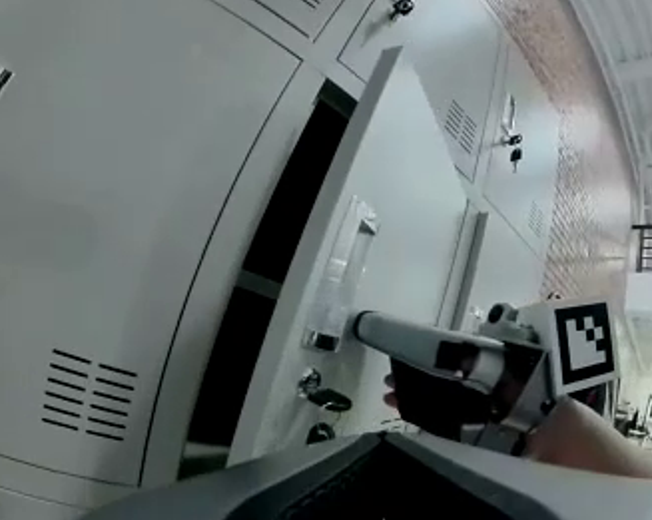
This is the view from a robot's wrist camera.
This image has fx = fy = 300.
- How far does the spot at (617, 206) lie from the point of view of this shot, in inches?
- 111.3in
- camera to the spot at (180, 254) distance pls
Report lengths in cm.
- 23.3cm
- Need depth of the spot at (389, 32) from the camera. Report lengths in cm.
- 34.8cm
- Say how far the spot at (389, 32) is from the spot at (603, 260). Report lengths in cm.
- 341.4cm
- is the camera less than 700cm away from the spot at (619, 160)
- yes
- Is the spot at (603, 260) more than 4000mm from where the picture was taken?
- no
